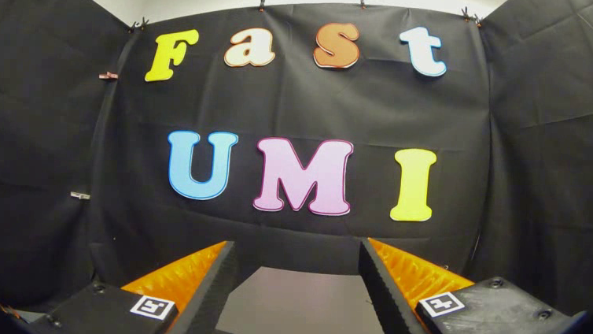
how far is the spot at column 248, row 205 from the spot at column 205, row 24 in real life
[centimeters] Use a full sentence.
From the spot at column 205, row 24 to the spot at column 248, row 205 it is 106.4 centimeters.

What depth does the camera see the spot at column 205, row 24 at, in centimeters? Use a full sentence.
From the lens, the spot at column 205, row 24 is about 109.4 centimeters away.

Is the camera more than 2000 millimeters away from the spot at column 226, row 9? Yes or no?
no

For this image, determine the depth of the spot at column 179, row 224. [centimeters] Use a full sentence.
The camera sees the spot at column 179, row 224 at a depth of 97.9 centimeters.

